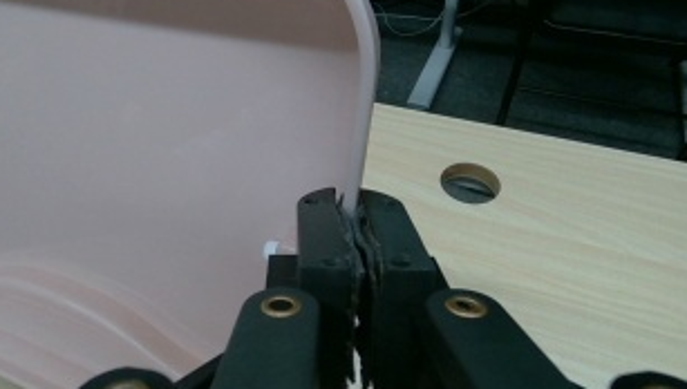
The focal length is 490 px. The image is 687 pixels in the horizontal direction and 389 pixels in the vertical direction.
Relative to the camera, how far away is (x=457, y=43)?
1.76m

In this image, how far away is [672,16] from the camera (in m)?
1.04

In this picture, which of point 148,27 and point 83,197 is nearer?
point 148,27

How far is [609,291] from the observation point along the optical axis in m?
0.35

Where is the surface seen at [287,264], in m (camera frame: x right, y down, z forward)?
(-0.010, 0.013, 0.086)

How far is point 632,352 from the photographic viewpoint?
321 millimetres

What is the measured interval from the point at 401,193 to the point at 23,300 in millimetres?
294

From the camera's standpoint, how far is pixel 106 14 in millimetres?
148

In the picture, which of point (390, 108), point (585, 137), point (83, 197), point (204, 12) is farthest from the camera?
point (585, 137)

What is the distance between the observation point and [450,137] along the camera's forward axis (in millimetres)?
467

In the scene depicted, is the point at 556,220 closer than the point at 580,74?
Yes

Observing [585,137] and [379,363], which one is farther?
[585,137]

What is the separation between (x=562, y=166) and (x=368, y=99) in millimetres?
393

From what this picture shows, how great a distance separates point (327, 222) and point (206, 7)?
0.07 meters

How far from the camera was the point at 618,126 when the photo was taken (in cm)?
146.5

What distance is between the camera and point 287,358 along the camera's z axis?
5.9 centimetres

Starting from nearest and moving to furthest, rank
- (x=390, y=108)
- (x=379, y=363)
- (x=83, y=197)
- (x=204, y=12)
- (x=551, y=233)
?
(x=379, y=363) → (x=204, y=12) → (x=83, y=197) → (x=551, y=233) → (x=390, y=108)

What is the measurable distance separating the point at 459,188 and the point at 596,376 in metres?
0.17

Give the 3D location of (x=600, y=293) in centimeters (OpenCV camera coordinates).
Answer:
(17.8, 6.9, 35.1)

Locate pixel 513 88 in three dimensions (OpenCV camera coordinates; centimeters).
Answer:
(42.4, -26.7, 126.1)

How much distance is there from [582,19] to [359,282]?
116.9 cm

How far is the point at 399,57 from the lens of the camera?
1.72 metres

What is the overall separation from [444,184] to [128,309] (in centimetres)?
30.5
